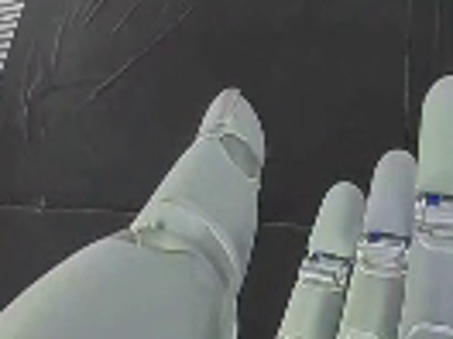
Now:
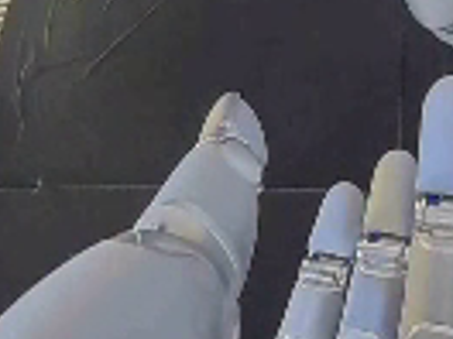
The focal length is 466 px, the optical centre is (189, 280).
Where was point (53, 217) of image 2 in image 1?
[55, 238]
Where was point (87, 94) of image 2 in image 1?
[93, 117]
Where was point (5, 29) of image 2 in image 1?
[13, 46]
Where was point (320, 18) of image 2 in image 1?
[326, 55]
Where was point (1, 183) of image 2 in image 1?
[5, 200]
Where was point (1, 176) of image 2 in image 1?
[5, 193]
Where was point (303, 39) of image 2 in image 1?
[309, 75]
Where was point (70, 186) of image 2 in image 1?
[73, 209]
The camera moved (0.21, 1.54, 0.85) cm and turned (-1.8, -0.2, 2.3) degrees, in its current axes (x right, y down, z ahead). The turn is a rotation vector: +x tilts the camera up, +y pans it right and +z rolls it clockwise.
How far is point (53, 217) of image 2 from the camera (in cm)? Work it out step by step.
In image 1: (55, 238)
Lens distortion: too large to triangulate
Estimated depth ~ 92.8 cm
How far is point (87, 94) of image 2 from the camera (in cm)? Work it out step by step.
In image 1: (93, 117)
Lens distortion: too large to triangulate
Estimated depth ~ 97.9 cm
